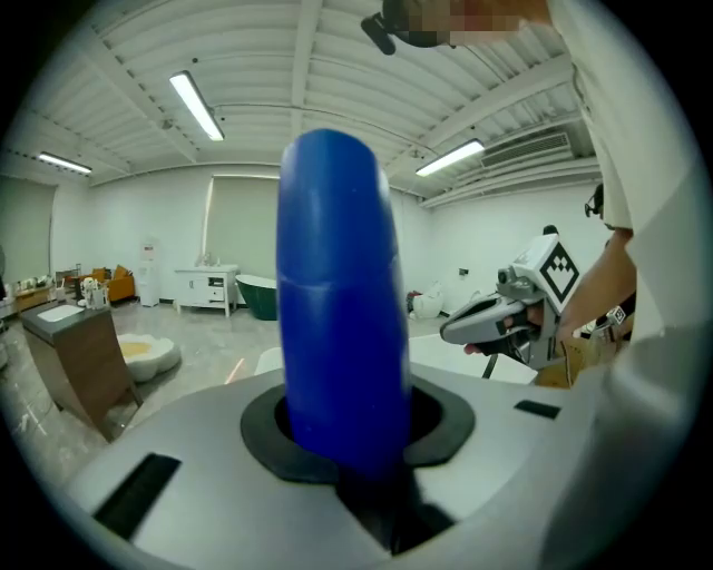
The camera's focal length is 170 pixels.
Where along the depth axis is the spot at (245, 361), counting from the camera? Answer in metres. Return JSON.
Answer:
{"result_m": 1.58}
Where along the depth axis is the spot at (427, 311), counting from the camera? Answer in metres. Return JSON.
Answer:
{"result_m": 3.62}
Where along the depth axis is the spot at (234, 257), counting from the camera? Answer in metres. Return JSON.
Answer:
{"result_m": 2.99}
Where along the depth axis is the spot at (492, 237), counting from the camera? Answer in metres. Return JSON.
Answer:
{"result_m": 2.73}
Where along the depth axis is the spot at (466, 212), counting from the camera? Answer in metres. Return JSON.
Answer:
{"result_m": 3.29}
